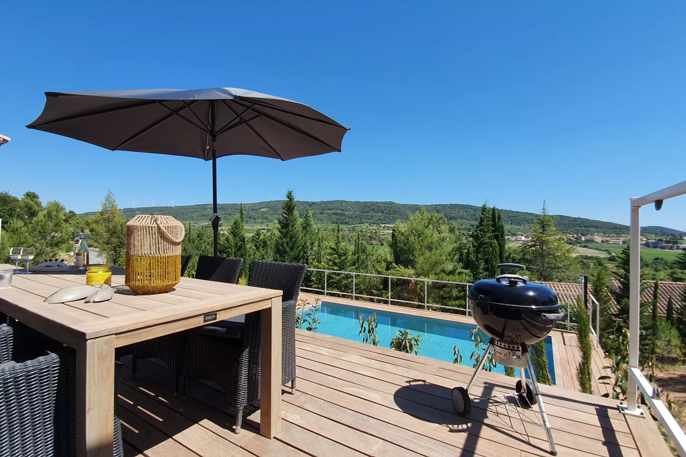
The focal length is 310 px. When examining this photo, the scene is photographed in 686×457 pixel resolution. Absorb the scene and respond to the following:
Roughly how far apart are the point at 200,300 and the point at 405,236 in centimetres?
2225

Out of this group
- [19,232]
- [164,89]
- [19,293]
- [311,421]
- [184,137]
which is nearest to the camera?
[19,293]

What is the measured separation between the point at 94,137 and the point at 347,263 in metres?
19.2

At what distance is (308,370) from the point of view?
217cm

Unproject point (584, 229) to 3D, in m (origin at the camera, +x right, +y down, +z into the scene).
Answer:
(21.55, 0.06, 28.02)

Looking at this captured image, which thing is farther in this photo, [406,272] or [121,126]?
[406,272]

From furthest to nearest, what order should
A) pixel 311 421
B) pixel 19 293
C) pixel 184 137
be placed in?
pixel 184 137, pixel 311 421, pixel 19 293

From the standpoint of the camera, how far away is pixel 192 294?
1.32 meters

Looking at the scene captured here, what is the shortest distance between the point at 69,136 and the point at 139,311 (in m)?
2.31

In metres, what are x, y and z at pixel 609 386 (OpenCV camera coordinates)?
(2.93, 1.74, 3.46)

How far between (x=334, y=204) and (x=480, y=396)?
42176 millimetres

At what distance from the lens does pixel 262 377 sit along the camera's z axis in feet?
4.62

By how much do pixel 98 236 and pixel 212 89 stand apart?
27.2m

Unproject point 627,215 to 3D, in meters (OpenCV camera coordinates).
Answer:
(1.59, -0.07, 1.76)

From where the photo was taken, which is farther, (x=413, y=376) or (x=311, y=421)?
(x=413, y=376)

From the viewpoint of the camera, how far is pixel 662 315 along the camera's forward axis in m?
19.8

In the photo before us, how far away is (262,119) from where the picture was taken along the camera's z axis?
107 inches

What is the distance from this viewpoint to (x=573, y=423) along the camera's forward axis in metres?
1.59

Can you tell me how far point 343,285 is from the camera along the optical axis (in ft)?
64.7

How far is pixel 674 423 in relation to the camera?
50.5 inches

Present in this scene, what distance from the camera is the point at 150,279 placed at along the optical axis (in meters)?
1.21

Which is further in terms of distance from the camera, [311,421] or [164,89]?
[164,89]

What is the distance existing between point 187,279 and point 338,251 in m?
19.7
